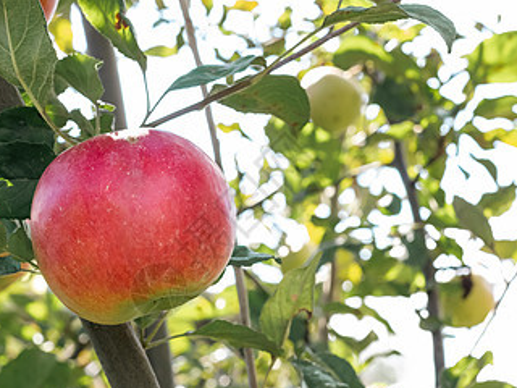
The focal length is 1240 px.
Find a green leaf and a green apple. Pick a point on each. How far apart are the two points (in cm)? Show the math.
Green leaf: pixel (396, 15), depth ≈ 62.8 cm
Green apple: pixel (333, 99), depth ≈ 110.4 cm
Difference in the image plane ≈ 1.2 cm
Depth difference = 110.4 − 62.8 = 47.6 cm
Straight-line distance = √(difference in the image plane² + depth difference²) = √(1.2² + 47.6²) = 47.6 cm
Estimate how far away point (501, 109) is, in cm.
100.0
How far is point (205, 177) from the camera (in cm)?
64.4
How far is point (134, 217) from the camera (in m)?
0.62
